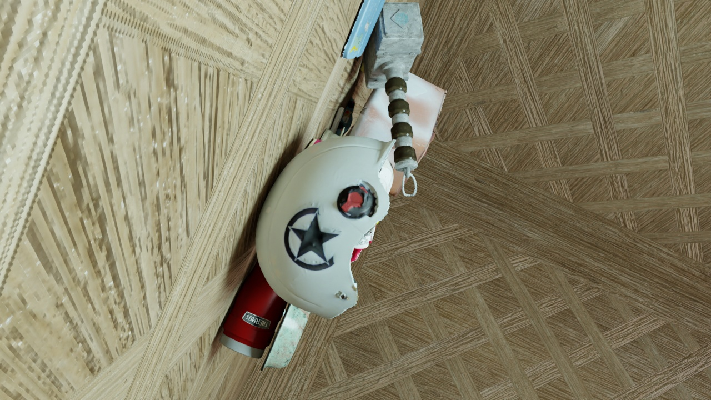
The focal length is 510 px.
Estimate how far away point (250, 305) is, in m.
0.840
